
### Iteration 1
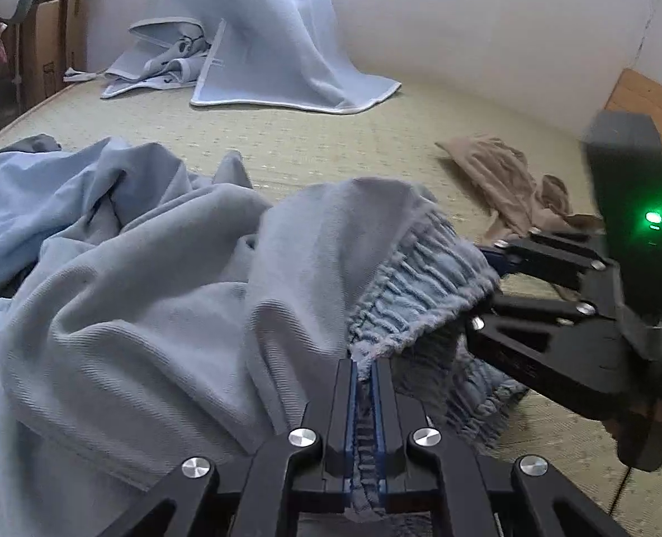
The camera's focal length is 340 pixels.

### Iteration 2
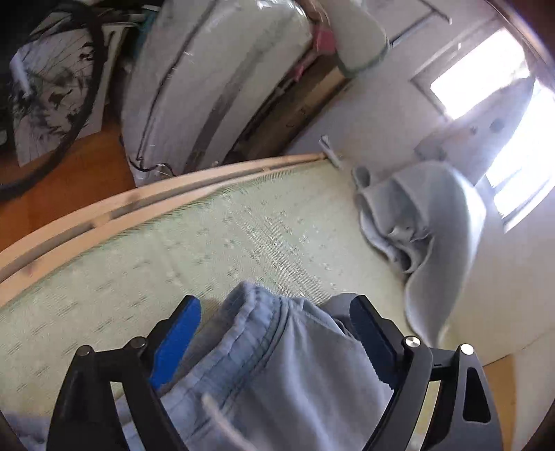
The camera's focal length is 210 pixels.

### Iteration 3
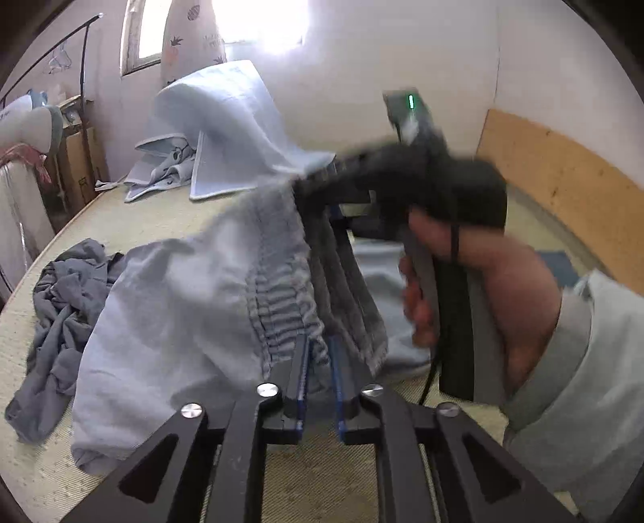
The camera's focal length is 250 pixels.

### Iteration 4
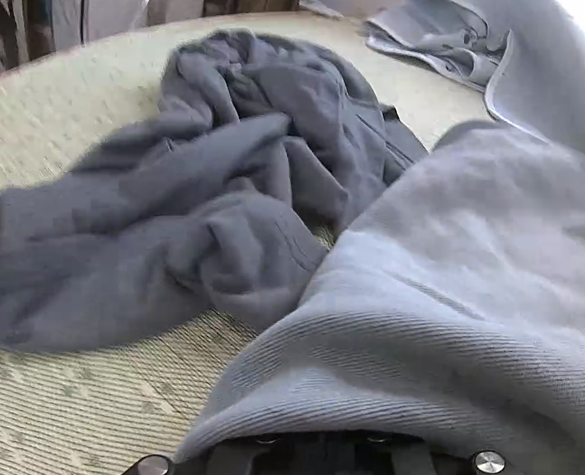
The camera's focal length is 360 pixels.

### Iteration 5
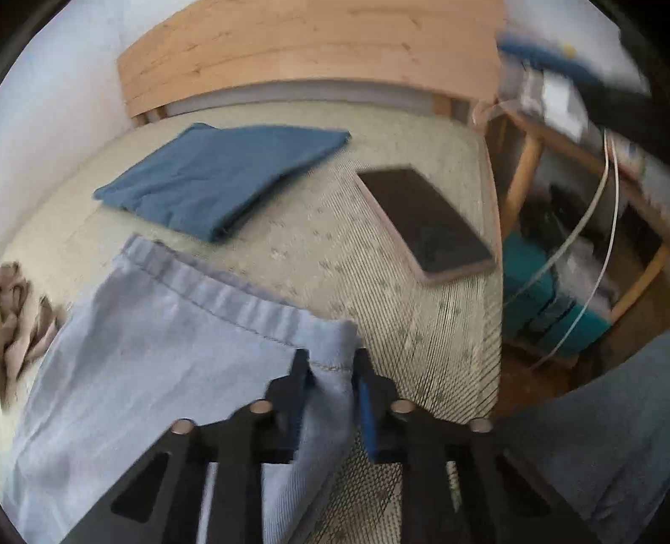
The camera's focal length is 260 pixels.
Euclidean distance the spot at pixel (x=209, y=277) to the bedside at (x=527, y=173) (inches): 15.2
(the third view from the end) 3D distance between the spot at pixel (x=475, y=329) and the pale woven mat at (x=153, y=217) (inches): 26.5
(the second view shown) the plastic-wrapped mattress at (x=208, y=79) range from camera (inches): 15.6
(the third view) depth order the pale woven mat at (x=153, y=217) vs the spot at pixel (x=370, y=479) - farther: pale woven mat at (x=153, y=217)
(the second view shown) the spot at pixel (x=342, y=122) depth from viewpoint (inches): 38.3
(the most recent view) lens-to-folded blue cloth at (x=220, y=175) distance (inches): 11.2
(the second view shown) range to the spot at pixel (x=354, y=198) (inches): 25.6
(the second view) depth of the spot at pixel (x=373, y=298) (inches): 16.7
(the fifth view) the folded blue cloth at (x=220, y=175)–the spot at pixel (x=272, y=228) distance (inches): 4.9
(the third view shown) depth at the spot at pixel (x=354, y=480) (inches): 6.9
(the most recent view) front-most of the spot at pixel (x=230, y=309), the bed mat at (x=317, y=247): spot at pixel (x=230, y=309)
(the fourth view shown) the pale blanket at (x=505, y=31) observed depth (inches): 26.2
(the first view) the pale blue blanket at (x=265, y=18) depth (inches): 25.1
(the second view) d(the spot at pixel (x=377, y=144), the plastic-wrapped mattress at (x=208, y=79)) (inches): 34.5
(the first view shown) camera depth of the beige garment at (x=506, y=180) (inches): 18.2
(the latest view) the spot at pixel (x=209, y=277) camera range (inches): 6.7
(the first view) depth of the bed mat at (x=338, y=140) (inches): 21.4
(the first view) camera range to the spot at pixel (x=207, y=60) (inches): 26.6
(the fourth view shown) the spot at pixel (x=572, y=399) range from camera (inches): 2.5
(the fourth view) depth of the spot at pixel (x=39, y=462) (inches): 4.1
